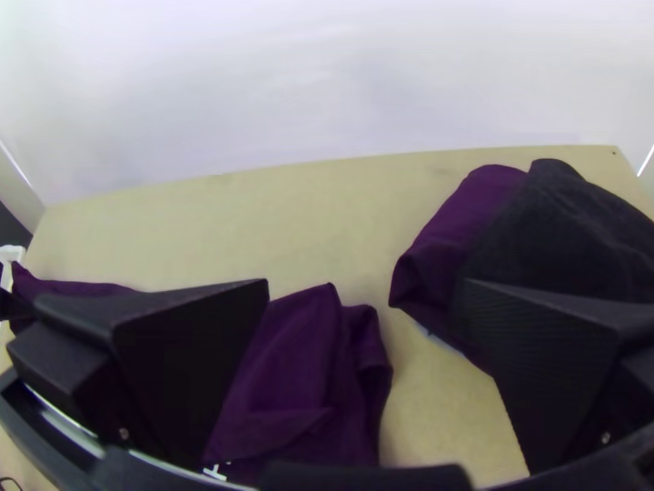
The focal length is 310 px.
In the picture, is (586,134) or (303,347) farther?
(586,134)

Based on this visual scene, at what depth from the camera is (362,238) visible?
0.33 metres

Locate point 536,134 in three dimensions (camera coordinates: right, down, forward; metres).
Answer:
(0.378, -0.196, 0.449)

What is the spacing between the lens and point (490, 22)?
0.30m

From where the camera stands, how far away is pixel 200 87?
437mm

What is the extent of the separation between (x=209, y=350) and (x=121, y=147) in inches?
26.60

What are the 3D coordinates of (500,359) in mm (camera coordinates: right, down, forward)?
(48, 34, 75)

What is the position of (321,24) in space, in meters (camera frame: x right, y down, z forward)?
(-0.017, -0.295, 0.345)

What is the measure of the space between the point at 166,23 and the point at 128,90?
161mm

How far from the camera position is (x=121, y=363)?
0.154 feet

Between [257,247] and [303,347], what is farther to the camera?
[257,247]

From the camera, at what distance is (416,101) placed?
0.43 m

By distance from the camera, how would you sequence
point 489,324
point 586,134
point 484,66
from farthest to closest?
point 586,134
point 484,66
point 489,324

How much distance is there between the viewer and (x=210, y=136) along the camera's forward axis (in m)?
0.52

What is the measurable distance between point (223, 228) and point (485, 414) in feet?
1.14

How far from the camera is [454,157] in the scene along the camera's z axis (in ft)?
1.20

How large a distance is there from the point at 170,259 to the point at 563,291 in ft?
1.35

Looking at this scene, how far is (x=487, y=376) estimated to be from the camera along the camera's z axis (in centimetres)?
22.6

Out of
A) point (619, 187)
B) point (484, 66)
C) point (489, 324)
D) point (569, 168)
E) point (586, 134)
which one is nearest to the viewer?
point (489, 324)

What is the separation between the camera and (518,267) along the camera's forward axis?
0.17 m

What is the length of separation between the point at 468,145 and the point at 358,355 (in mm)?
429

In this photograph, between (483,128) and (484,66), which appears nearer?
(484,66)

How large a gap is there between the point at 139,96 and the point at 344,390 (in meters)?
0.56
